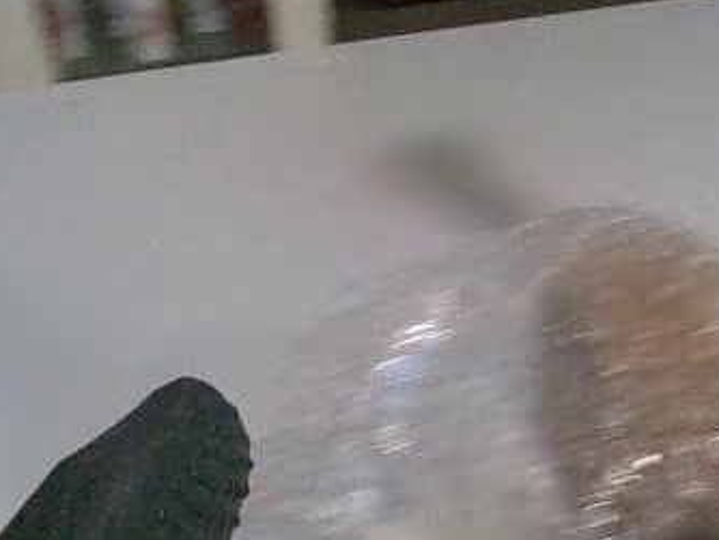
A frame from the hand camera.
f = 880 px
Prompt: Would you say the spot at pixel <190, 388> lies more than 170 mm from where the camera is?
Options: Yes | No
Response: No

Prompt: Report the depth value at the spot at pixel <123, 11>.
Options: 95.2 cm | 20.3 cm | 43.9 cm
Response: 95.2 cm

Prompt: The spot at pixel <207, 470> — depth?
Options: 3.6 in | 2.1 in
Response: 3.6 in

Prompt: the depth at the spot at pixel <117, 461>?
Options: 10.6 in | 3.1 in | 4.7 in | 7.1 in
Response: 3.1 in

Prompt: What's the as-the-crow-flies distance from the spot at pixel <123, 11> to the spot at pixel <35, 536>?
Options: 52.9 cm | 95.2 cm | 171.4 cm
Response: 95.2 cm

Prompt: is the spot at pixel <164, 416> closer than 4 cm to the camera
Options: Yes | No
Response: No

